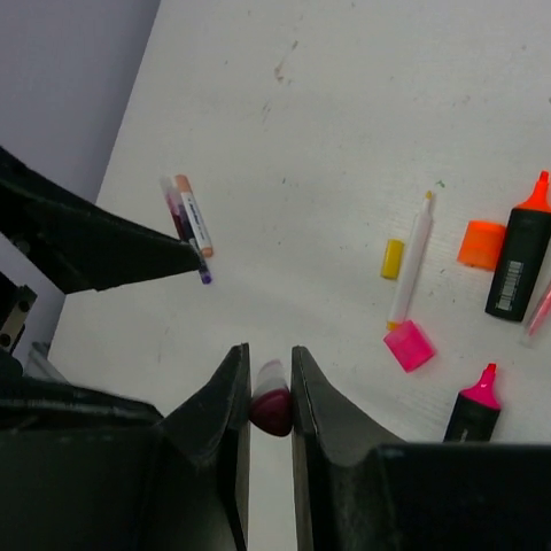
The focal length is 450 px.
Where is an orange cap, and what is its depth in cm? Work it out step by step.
Location: (479, 251)
Edges: (475, 267), (487, 221)
Span in pixels = √((487 − 475)² + (267 − 221)²) = 48 px
Physical span ≈ 3.2 cm
Distance from the camera = focal length × physical span / span in pixels = 450 × 3.2 / 48 = 30.0 cm
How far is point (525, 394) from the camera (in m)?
0.290
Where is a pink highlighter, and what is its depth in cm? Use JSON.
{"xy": [476, 410], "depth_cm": 29.1}
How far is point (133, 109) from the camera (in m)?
0.659
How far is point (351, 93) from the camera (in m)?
0.416
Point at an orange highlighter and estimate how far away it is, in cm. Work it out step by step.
Location: (533, 218)
Edges: (500, 317), (548, 172)
Span in pixels = √((548 − 500)² + (317 − 172)²) = 153 px
Physical span ≈ 10.0 cm
Distance from the camera = focal length × physical span / span in pixels = 450 × 10.0 / 153 = 29.4 cm
